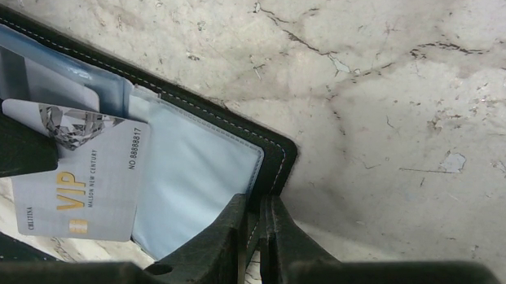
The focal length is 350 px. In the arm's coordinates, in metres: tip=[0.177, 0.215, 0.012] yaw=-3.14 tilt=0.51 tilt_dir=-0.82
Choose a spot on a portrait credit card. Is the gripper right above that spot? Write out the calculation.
Portrait credit card: pixel (75, 200)
Going straight down, the gripper lands at: (260, 196)
Offset right in the image ≈ -0.087 m
Offset up in the image ≈ -0.012 m
Image right, in the arm's axes = (cos(yaw), sin(yaw)) = (cos(-3.14), sin(-3.14)) = (-1.000, -0.002)
Image up, in the arm's axes = (-sin(yaw), cos(yaw)) = (0.002, -1.000)
Move = offset right · image right + offset up · image up = -0.087 · (-1.000, -0.002) + (-0.012) · (0.002, -1.000) = (0.087, 0.012) m
New position = tip + move = (0.177, 0.215) + (0.087, 0.012) = (0.264, 0.227) m
Distance to move = √(0.087² + 0.012²) = 0.088 m
Lined up (within 0.02 m)? 0.088 ≥ 0.02, so no
